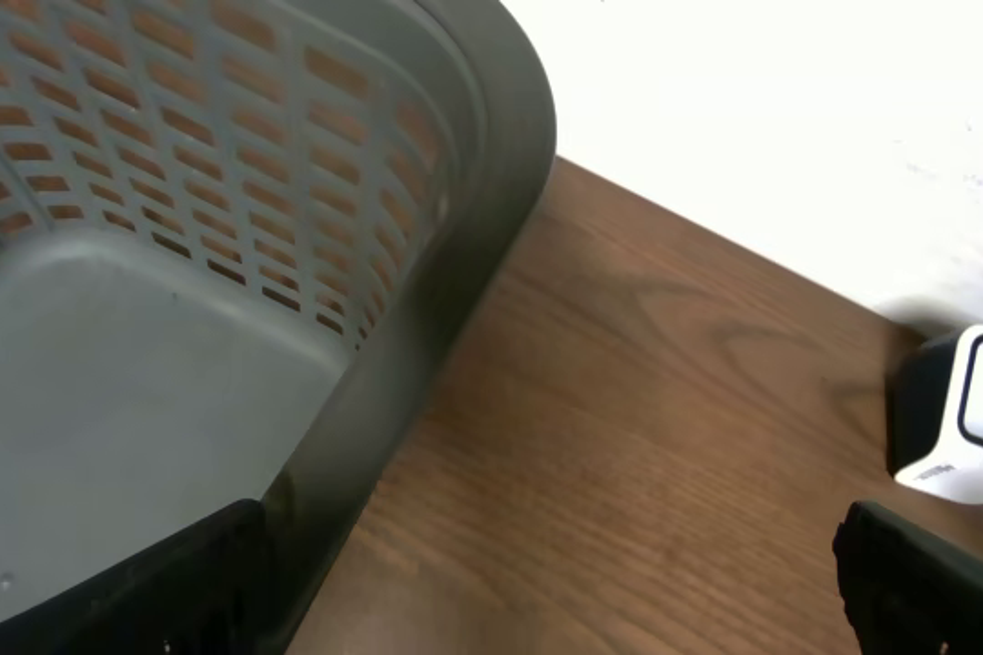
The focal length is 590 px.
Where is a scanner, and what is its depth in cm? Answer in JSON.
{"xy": [976, 412], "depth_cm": 43.5}
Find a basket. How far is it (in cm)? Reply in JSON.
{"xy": [179, 273], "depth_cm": 37.4}
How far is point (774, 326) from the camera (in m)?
0.508
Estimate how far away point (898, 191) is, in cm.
43.8
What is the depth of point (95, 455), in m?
0.333
